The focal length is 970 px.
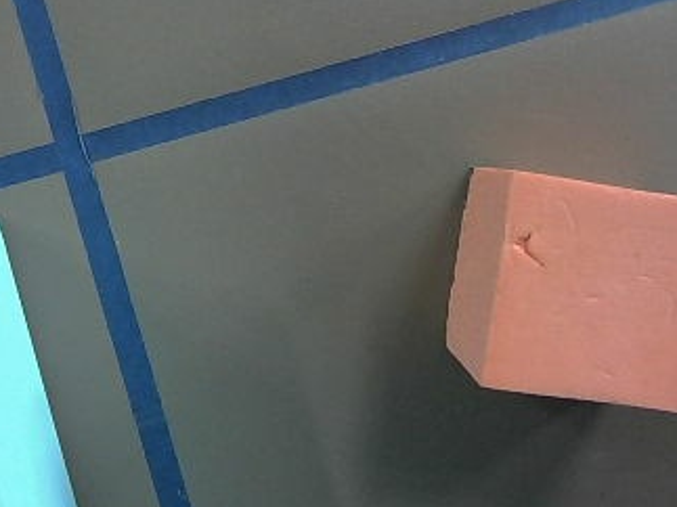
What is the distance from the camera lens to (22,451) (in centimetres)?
26.9

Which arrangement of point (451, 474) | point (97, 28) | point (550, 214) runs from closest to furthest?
point (550, 214), point (97, 28), point (451, 474)

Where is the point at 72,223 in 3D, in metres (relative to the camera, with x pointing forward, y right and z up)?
(0.317, -0.087, 0.010)

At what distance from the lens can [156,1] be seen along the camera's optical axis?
31.0 cm

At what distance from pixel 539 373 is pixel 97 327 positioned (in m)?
0.143

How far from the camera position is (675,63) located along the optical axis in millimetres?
328

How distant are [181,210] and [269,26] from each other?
6.7cm

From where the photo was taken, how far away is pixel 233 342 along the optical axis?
0.326 meters

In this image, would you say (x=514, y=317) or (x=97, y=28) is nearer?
(x=514, y=317)

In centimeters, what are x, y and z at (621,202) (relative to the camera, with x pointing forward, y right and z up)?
(27.2, 7.8, 1.4)

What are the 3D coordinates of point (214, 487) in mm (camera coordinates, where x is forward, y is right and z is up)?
(332, -41, -77)

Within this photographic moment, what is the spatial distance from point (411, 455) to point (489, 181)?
0.100 meters

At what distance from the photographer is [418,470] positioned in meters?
0.337

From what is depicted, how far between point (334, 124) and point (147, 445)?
4.84 inches

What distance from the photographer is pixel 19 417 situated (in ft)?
0.916

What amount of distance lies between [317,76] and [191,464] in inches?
5.33

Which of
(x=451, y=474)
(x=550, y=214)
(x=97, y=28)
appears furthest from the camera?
(x=451, y=474)

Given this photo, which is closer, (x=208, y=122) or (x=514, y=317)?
(x=514, y=317)

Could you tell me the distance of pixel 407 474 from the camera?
0.337 meters

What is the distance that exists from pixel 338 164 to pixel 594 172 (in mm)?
86

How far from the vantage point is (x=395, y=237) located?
1.072ft

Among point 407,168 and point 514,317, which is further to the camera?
point 407,168

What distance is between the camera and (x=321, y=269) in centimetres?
32.6
